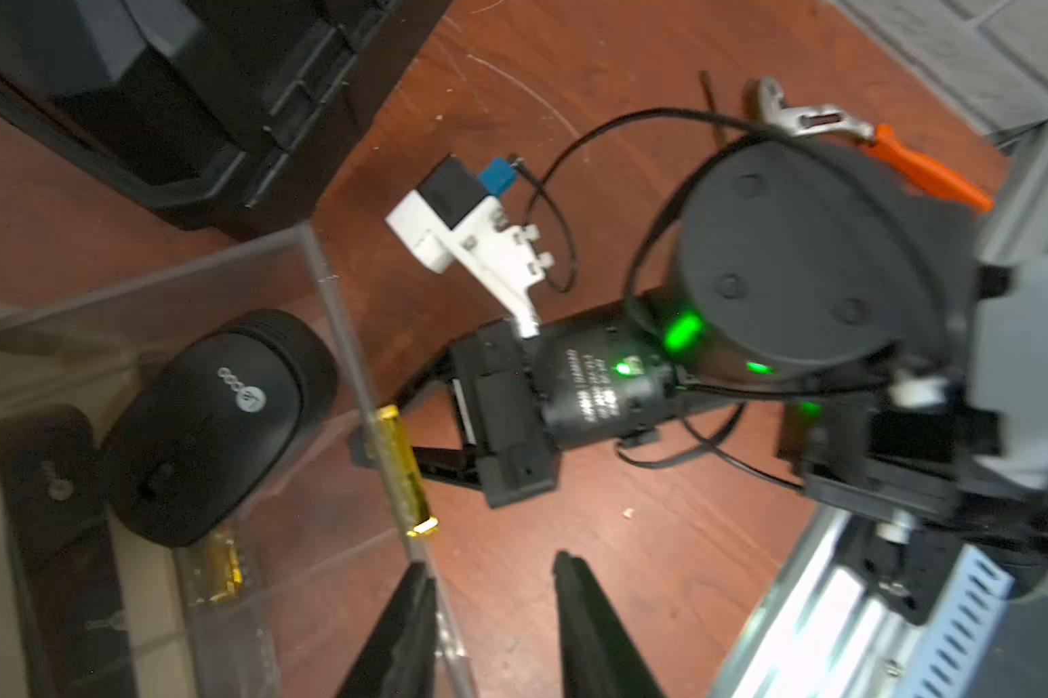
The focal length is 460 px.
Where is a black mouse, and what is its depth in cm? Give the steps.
Location: (236, 403)
Edges: (163, 368), (264, 476)
Span in the image = √((264 − 163)² + (476 − 368)²) = 148 px
Physical span ≈ 5.7 cm
Distance from the camera = focal length × physical span / span in the image = 460 × 5.7 / 148 = 17.7 cm
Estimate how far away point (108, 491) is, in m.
0.179
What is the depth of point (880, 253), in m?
0.112
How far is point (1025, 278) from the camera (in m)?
0.135
